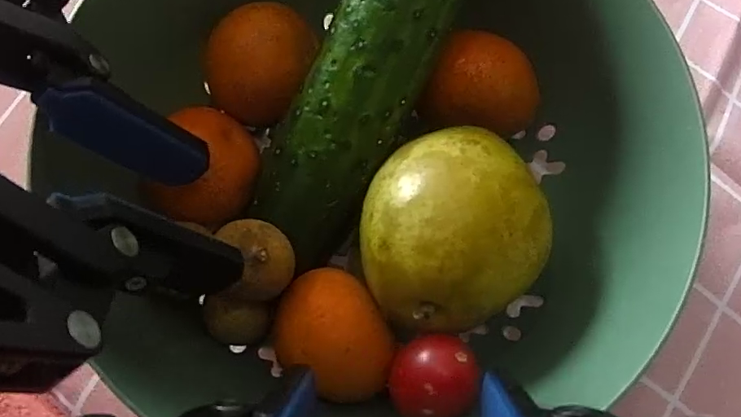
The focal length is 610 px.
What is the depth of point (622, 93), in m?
0.197
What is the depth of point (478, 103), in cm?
20.7
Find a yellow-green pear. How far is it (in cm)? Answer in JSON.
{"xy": [455, 230], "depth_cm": 17.2}
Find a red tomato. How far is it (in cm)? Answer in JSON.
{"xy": [432, 377], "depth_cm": 17.6}
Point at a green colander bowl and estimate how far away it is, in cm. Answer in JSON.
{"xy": [655, 97], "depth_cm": 18.2}
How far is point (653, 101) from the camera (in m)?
0.184
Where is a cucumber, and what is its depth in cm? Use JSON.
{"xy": [388, 47], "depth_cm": 18.4}
